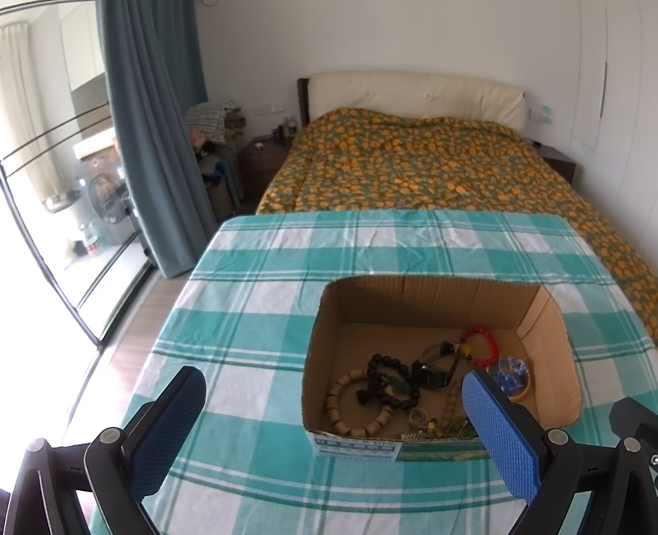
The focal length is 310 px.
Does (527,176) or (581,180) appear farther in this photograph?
(581,180)

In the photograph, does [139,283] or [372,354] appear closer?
[372,354]

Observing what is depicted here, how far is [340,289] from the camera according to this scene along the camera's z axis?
0.390 m

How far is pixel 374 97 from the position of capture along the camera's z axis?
193.4 cm

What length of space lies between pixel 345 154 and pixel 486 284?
1614 millimetres

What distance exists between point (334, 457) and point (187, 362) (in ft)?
0.832

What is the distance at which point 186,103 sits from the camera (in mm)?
1988

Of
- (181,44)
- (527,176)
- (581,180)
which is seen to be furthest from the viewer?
(581,180)

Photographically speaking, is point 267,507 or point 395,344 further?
point 395,344

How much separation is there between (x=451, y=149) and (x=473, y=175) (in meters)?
0.352

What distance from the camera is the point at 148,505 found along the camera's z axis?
23.4 centimetres

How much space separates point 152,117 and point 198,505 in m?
1.724

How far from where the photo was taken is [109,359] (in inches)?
52.74

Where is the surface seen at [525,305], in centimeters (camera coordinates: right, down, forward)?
(27.3, 5.0, 36.3)

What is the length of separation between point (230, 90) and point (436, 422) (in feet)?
8.577

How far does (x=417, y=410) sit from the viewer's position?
31.9 centimetres

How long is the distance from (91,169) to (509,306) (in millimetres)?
2734

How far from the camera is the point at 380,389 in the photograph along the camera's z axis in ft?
1.079

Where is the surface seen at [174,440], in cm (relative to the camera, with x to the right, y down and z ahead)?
(-4.9, 5.3, 7.6)

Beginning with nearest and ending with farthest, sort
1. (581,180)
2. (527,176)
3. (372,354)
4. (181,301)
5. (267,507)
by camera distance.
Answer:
(267,507) < (372,354) < (181,301) < (527,176) < (581,180)

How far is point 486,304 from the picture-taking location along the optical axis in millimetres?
375

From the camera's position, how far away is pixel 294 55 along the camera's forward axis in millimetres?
1919

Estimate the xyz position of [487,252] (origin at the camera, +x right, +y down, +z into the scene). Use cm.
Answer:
(31.0, -3.3, 54.6)
